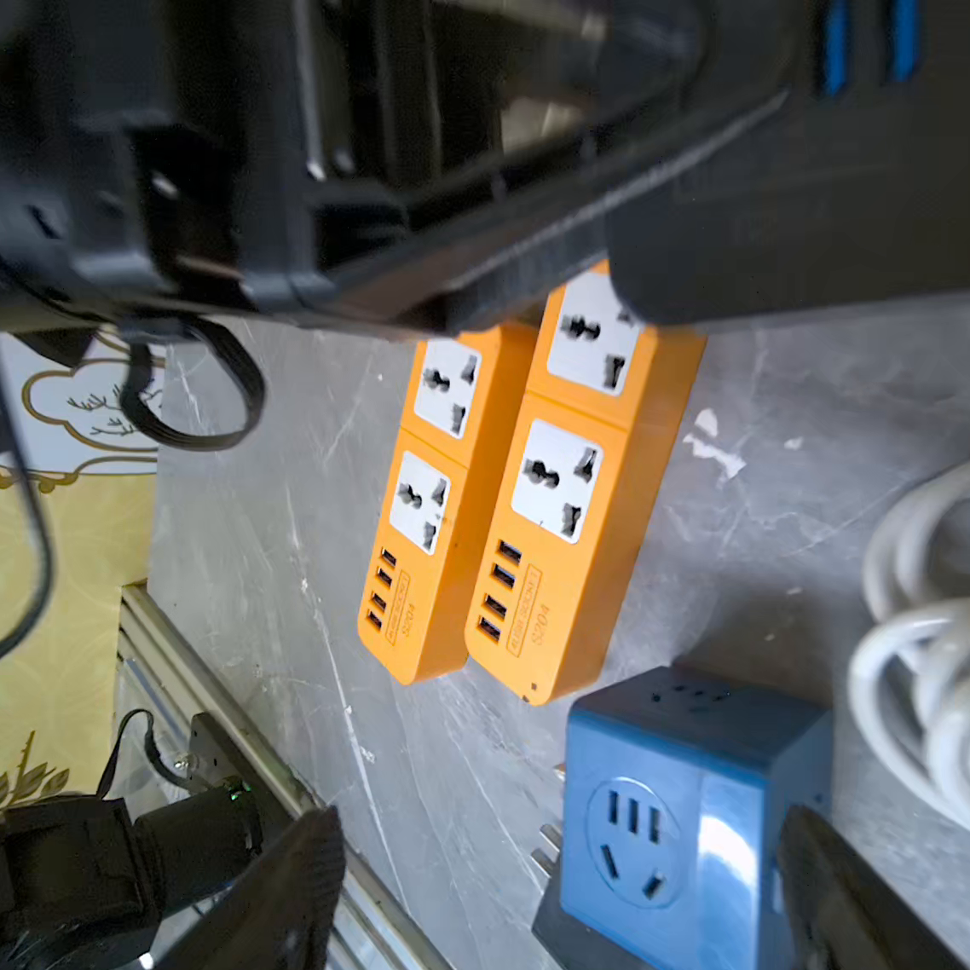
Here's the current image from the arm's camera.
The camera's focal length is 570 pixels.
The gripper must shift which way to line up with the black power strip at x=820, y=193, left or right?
Right
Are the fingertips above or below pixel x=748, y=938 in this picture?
Above
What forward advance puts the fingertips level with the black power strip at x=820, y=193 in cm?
About 2.8 cm
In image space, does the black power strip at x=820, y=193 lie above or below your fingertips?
Above
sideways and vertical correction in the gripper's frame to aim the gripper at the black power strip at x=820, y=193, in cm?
Right: 3.7 cm, up: 8.9 cm
